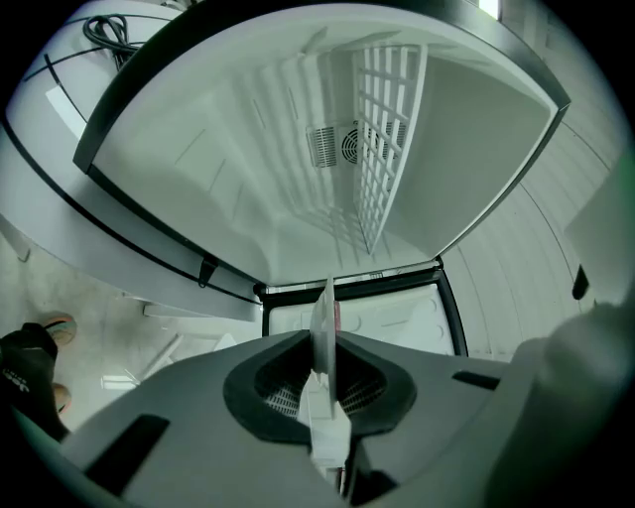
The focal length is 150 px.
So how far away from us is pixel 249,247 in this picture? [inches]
11.8 inches.

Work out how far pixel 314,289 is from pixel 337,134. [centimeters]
33.5 centimeters.

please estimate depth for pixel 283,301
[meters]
0.327 meters.

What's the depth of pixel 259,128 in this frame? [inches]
8.5 inches.

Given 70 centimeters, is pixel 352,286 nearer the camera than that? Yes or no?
Yes.

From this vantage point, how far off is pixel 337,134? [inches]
9.7 inches.

